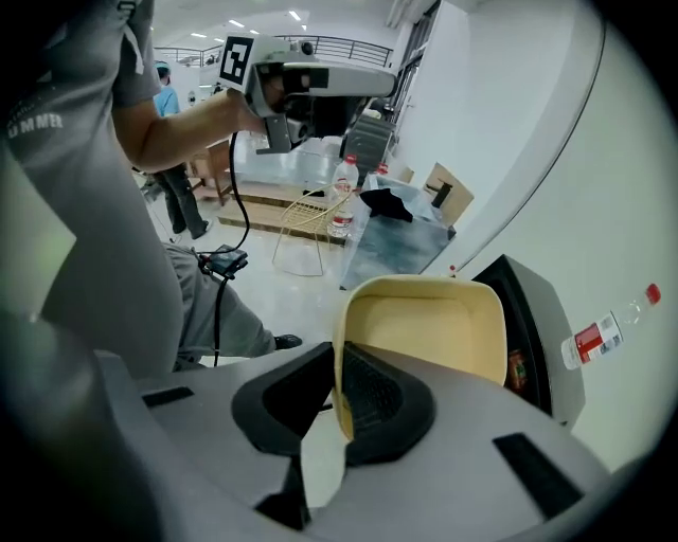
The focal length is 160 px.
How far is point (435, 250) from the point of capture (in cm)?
88.6

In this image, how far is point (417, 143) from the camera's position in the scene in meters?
1.391

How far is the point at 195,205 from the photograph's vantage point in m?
1.134

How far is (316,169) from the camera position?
2002 mm

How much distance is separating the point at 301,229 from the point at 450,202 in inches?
49.58

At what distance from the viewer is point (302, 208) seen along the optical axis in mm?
1628

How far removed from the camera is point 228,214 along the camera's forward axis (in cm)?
146.7

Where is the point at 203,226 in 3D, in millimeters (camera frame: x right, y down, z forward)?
(-1388, -439, 1331)

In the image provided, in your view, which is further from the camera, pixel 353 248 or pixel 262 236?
pixel 262 236

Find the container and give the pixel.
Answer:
(430, 323)

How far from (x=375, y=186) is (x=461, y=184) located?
0.523 metres

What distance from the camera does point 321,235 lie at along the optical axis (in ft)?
5.163

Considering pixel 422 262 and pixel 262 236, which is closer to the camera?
pixel 422 262

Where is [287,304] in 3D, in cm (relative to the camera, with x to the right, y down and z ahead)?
(-39.4, 26.6, 116.5)

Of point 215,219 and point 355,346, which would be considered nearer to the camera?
point 355,346

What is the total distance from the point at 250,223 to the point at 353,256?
114.7 centimetres

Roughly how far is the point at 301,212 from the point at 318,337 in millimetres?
1217

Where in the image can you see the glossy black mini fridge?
[536, 318]

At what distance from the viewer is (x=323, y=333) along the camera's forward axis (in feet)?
3.590
